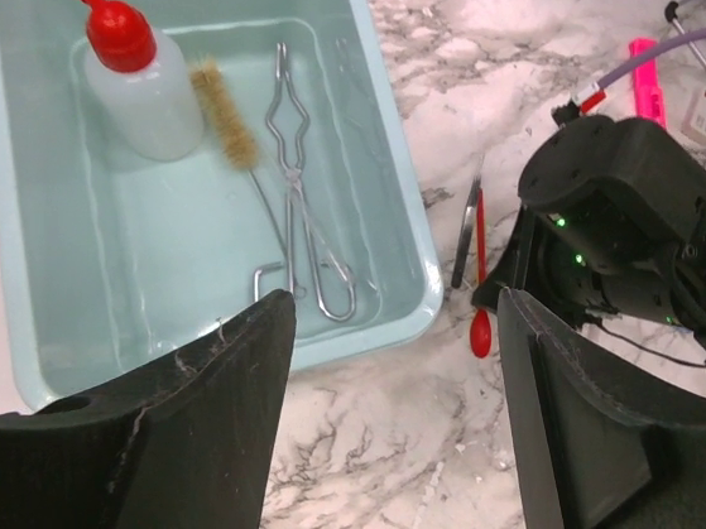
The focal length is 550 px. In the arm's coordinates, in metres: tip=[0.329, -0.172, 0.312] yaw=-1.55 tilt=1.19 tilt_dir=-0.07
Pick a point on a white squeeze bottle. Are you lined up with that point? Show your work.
White squeeze bottle: at (135, 62)
Where the gripper would land, going straight down: (345, 354)
Gap right in the picture ≈ -0.129 m
Gap up in the picture ≈ 0.168 m
Picture right, in the arm's axes = (cos(yaw), sin(yaw)) = (cos(-1.55), sin(-1.55)) = (0.021, -1.000)
Picture up, in the arm's axes = (-sin(yaw), cos(yaw)) = (1.000, 0.021)
Move = gap right · picture right + gap up · picture up = -0.129 · (0.021, -1.000) + 0.168 · (1.000, 0.021) = (0.165, 0.133) m
Goal = tip + move = (0.329, -0.172) + (0.165, 0.133) = (0.494, -0.039) m
Distance to move = √(0.165² + 0.133²) = 0.212 m
Lined up (within 0.02 m)? 0.212 ≥ 0.02, so no
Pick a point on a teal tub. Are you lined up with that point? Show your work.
Teal tub: at (139, 237)
Where the gripper would land, going straight down: (345, 354)
Gap right in the picture ≈ -0.144 m
Gap up in the picture ≈ 0.095 m
Picture right, in the arm's axes = (cos(yaw), sin(yaw)) = (cos(-1.55), sin(-1.55)) = (0.021, -1.000)
Picture up, in the arm's axes = (-sin(yaw), cos(yaw)) = (1.000, 0.021)
Move = gap right · picture right + gap up · picture up = -0.144 · (0.021, -1.000) + 0.095 · (1.000, 0.021) = (0.092, 0.146) m
Goal = tip + move = (0.329, -0.172) + (0.092, 0.146) = (0.421, -0.026) m
Distance to move = √(0.092² + 0.146²) = 0.173 m
Lined up (within 0.02 m)? 0.173 ≥ 0.02, so no
